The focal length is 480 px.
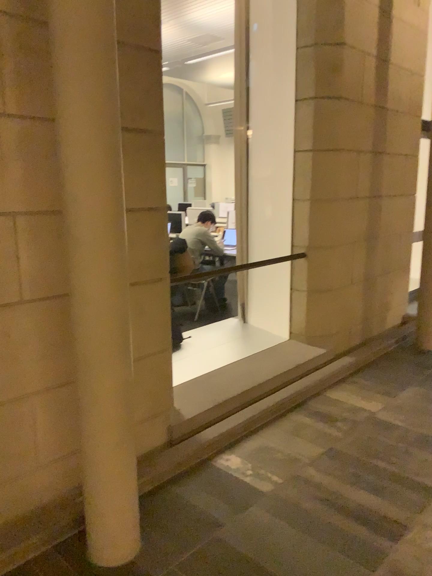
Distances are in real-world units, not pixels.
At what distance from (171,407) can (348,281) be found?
7.11ft

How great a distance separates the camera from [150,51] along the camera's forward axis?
235 cm

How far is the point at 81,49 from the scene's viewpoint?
153cm

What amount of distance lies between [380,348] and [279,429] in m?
1.81

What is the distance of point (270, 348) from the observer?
4.03 metres

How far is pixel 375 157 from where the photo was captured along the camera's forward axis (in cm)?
439

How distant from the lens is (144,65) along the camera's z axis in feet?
7.70

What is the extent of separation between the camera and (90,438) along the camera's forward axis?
181 centimetres

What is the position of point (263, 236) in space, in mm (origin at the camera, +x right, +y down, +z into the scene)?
(447, -421, 4430)

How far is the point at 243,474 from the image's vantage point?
2.48 meters

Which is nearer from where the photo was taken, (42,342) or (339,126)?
(42,342)

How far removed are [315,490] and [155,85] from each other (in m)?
2.17

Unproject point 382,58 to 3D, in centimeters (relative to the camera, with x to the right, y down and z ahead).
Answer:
(148, -198, 423)

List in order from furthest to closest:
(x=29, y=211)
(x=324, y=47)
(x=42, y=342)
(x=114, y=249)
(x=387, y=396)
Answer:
(x=324, y=47), (x=387, y=396), (x=42, y=342), (x=29, y=211), (x=114, y=249)

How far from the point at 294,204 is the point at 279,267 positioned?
2.10 feet

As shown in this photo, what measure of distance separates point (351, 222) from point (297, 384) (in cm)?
159

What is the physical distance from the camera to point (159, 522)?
6.99ft

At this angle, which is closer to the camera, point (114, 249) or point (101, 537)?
point (114, 249)

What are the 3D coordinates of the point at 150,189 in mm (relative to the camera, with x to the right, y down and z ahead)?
(-335, -482, 2486)

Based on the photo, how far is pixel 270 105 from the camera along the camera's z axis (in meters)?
4.14

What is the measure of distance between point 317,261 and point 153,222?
1.93 m

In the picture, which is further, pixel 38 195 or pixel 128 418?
pixel 38 195

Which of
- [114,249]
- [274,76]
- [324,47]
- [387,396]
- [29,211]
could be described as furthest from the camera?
[274,76]
